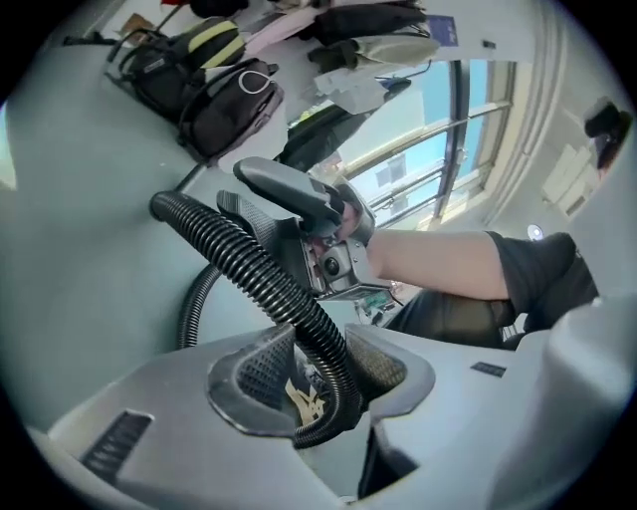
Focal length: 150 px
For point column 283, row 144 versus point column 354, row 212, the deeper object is point column 283, row 144.
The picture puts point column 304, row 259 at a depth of 16 cm.
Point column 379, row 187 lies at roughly 210 cm from the camera.
